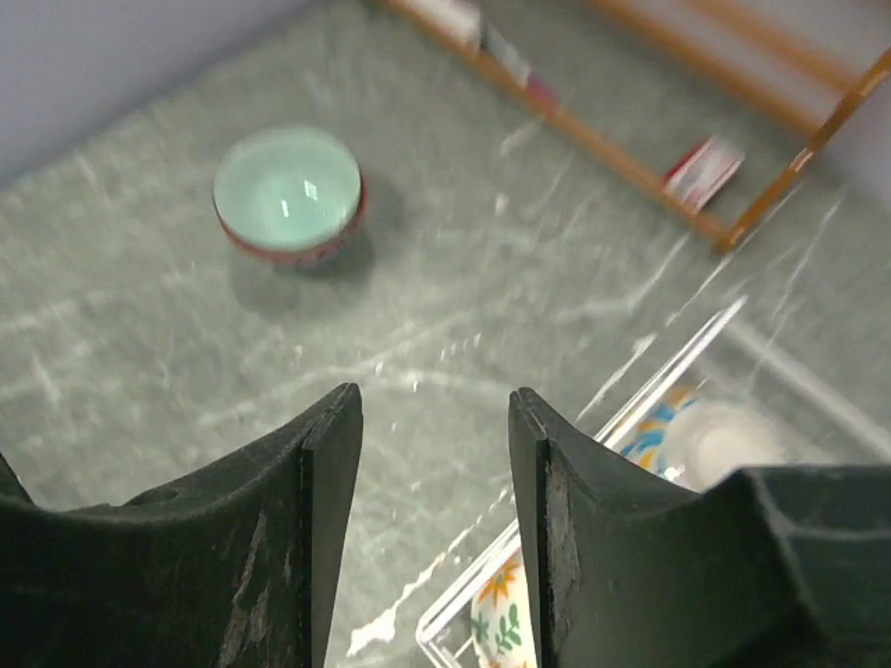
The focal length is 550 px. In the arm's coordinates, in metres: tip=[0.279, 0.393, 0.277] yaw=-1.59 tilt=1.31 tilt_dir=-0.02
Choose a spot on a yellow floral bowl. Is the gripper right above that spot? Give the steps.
Yellow floral bowl: pixel (499, 608)
Where the gripper would land: (455, 508)
Error right in the picture ~ 0.025 m
Error up in the picture ~ -0.062 m
Picture right, in the arm's axes = (cos(yaw), sin(yaw)) = (cos(-1.59), sin(-1.59)) = (-0.019, -1.000)
Picture up, in the arm's axes = (-sin(yaw), cos(yaw)) = (1.000, -0.019)
Move = error right * picture right + error up * picture up = 0.025 * (-0.019, -1.000) + (-0.062) * (1.000, -0.019) = (-0.062, -0.024) m
New position = tip + move = (0.279, 0.393) + (-0.062, -0.024) = (0.217, 0.369) m
Length of the move = sqrt((-0.062)**2 + (-0.024)**2) = 0.066 m
Lined up (within 0.02 m)? 0.066 >= 0.02, so no
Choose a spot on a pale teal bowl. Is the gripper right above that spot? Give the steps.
Pale teal bowl: pixel (288, 181)
Where the gripper would land: (455, 508)
Error right in the picture ~ -0.139 m
Error up in the picture ~ 0.252 m
Picture right, in the arm's axes = (cos(yaw), sin(yaw)) = (cos(-1.59), sin(-1.59)) = (-0.019, -1.000)
Picture up, in the arm's axes = (-sin(yaw), cos(yaw)) = (1.000, -0.019)
Move = error right * picture right + error up * picture up = -0.139 * (-0.019, -1.000) + 0.252 * (1.000, -0.019) = (0.255, 0.134) m
New position = tip + move = (0.279, 0.393) + (0.255, 0.134) = (0.534, 0.527) m
Length of the move = sqrt(0.255**2 + 0.134**2) = 0.288 m
Lined up (within 0.02 m)? 0.288 >= 0.02, so no
